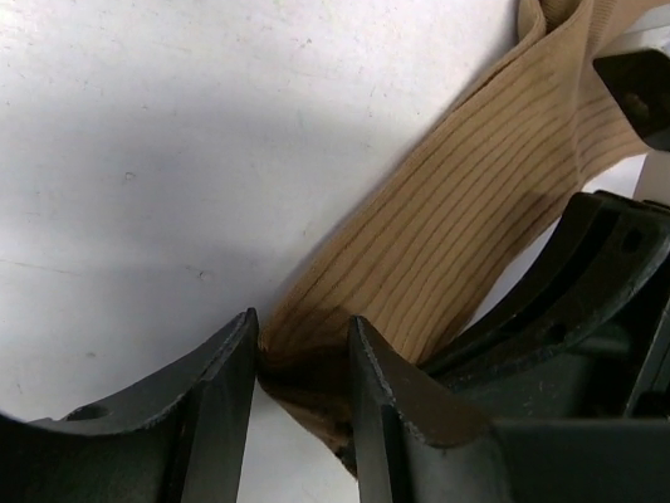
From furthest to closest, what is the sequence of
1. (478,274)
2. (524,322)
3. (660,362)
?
(478,274) > (524,322) > (660,362)

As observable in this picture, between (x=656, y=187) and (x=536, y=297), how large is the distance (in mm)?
59

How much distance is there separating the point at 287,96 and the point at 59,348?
92mm

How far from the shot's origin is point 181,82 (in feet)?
0.408

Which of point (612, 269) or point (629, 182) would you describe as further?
point (629, 182)

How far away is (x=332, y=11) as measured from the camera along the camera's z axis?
0.142 metres

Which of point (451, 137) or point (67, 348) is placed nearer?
point (67, 348)

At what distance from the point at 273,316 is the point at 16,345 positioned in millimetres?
69

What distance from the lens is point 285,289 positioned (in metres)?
0.157

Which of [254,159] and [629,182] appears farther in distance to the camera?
[629,182]

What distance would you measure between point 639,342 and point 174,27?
0.151 m

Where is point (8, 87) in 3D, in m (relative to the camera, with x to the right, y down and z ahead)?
(-0.071, -0.036, 0.105)

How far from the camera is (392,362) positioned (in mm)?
102

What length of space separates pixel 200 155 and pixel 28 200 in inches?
1.68

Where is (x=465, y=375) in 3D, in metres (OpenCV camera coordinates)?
(0.041, 0.039, 0.156)

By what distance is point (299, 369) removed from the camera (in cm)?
16.2

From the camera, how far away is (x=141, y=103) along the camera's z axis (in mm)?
121

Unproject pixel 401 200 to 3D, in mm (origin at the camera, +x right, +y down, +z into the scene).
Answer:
(23, -17, 170)

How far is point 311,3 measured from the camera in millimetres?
138

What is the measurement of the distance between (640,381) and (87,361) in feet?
0.505

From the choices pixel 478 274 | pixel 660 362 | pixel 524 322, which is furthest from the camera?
pixel 478 274

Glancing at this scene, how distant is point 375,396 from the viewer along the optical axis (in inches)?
3.38

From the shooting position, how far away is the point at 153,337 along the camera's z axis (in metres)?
0.137
